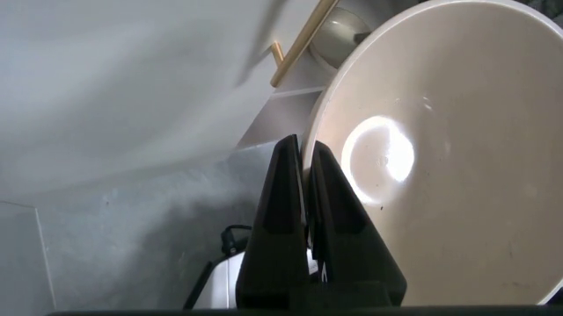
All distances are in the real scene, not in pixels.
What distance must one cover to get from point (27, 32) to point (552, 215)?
0.28 metres

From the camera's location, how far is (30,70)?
17.4 centimetres

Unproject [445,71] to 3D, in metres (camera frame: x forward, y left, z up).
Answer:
(0.155, -0.091, 0.049)

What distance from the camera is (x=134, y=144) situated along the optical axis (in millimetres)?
370

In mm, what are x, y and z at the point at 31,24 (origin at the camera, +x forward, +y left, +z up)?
(141, 122, 67)

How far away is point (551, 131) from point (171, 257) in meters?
0.74

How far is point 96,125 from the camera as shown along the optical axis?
280mm

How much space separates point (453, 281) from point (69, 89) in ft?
0.91

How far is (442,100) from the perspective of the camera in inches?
6.49

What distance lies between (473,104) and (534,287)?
0.319ft

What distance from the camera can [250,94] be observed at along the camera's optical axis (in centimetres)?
33.1

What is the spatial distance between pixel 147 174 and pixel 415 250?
0.53m

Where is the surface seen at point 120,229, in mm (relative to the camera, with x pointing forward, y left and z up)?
(679, 375, -164)

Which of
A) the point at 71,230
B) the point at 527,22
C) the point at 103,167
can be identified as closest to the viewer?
the point at 527,22

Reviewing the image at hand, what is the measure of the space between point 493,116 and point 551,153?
1.26 inches

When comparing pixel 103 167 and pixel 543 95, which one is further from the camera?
pixel 103 167

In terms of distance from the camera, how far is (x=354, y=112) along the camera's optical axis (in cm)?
15.7

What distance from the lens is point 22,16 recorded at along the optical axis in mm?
135

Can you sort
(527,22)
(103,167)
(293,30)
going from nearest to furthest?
(527,22) < (293,30) < (103,167)

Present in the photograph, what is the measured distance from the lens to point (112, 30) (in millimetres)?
163

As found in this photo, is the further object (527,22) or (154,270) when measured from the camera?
(154,270)

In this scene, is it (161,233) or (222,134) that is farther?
(161,233)

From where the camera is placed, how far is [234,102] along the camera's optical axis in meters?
0.34
